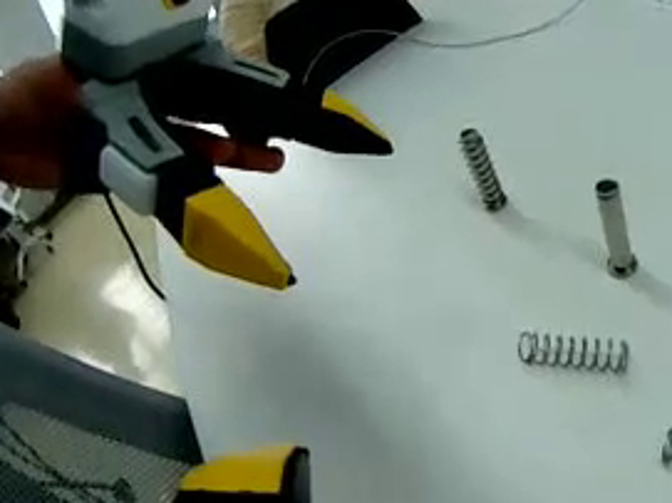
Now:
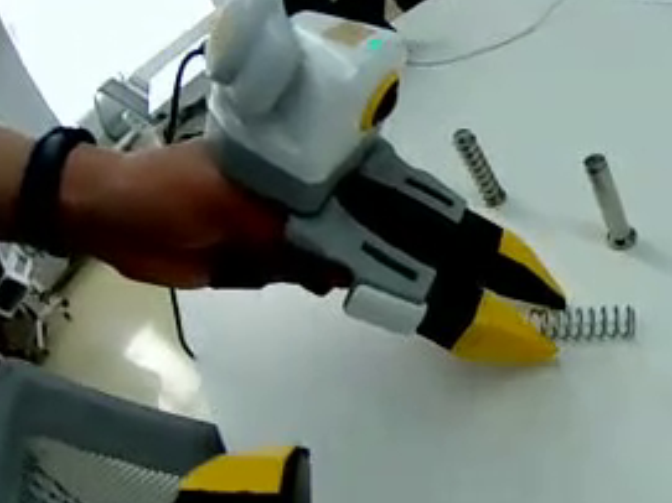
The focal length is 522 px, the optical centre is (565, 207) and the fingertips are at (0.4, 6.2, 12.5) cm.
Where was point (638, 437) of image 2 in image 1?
[621, 479]
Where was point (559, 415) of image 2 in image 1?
[543, 445]
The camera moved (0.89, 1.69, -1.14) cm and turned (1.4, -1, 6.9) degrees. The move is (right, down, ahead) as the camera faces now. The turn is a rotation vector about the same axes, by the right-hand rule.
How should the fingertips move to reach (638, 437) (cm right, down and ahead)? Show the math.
Same point in image 1: (621, 479)
Lens distortion: too large to triangulate
Depth by eye ≈ 20.1 cm
Right of the camera ≈ 3.0 cm
Down from the camera ≈ 9.6 cm
Offset = (right, down, depth) - fingertips = (3.0, 9.6, 20.1) - (0.4, 6.2, 12.5) = (2.6, 3.4, 7.6) cm
Would the fingertips close on that exact spot? no
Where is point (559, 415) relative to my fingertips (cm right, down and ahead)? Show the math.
Same point in image 1: (543, 445)
Lens distortion: too large to triangulate
Depth by eye ≈ 22.0 cm
Right of the camera ≈ -0.3 cm
Down from the camera ≈ 9.3 cm
Offset = (right, down, depth) - fingertips = (-0.3, 9.3, 22.0) - (0.4, 6.2, 12.5) = (-0.7, 3.1, 9.5) cm
Would the fingertips close on that exact spot? no
